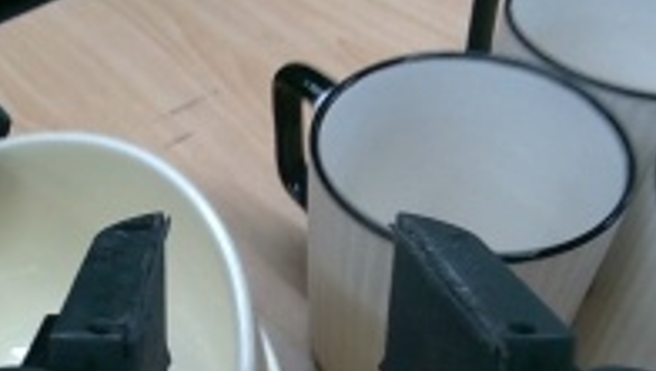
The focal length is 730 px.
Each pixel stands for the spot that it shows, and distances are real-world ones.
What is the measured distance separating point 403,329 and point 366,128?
0.147 m

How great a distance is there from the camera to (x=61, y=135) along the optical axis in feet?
0.523

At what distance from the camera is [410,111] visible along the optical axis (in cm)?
24.4

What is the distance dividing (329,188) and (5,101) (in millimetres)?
256

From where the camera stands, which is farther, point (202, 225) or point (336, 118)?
point (336, 118)

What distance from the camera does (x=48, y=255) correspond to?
18.2 centimetres

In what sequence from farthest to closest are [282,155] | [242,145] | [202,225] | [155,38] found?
[155,38] → [242,145] → [282,155] → [202,225]

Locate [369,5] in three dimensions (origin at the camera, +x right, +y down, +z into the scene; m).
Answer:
(0.023, -0.107, 0.449)

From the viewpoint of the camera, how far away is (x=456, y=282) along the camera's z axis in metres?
0.084

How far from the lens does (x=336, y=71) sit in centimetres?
39.8

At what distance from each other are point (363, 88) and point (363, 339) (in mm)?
78

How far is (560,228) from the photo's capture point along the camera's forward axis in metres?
0.226

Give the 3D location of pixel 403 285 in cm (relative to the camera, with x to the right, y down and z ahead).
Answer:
(0.9, 1.3, 9.6)

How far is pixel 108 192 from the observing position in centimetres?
16.5

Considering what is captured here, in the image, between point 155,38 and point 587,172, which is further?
point 155,38

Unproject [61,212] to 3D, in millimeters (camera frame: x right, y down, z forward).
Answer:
(-66, 7, 174)

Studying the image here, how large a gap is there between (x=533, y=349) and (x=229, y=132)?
301mm

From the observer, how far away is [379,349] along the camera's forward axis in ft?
0.723

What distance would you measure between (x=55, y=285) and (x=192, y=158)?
16.6 cm

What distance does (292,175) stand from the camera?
0.956 feet

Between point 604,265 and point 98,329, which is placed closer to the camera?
point 98,329

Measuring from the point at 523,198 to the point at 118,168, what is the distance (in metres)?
0.137

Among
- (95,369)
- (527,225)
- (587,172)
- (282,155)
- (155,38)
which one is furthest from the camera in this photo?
(155,38)
